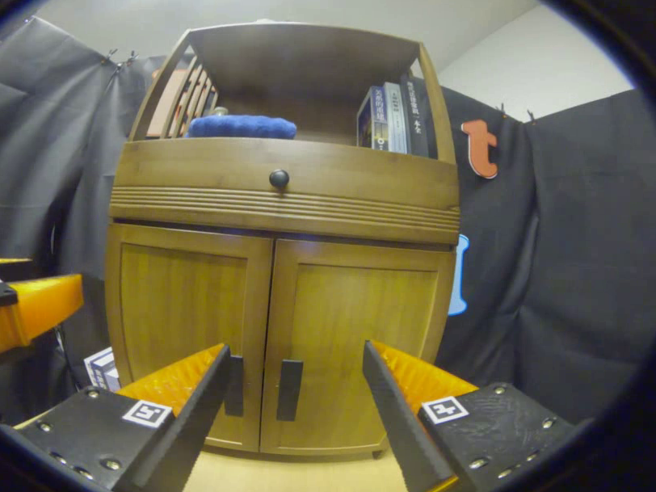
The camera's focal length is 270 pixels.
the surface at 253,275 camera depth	30.6 centimetres
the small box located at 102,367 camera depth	26.9 centimetres
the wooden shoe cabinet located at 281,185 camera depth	30.4 centimetres
